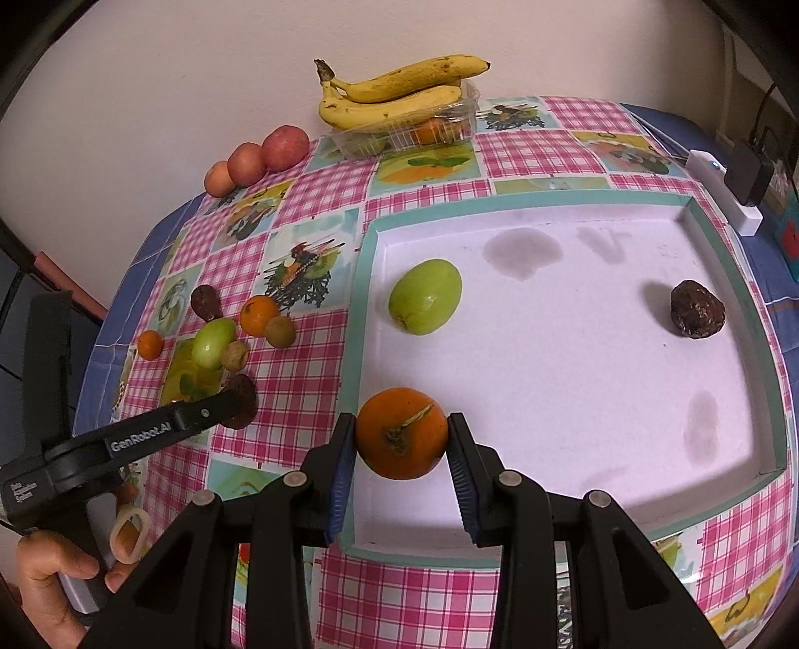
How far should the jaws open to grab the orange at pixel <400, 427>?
1.3 inches.
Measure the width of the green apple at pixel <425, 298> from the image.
2.0 inches.
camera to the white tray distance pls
6.4 inches.
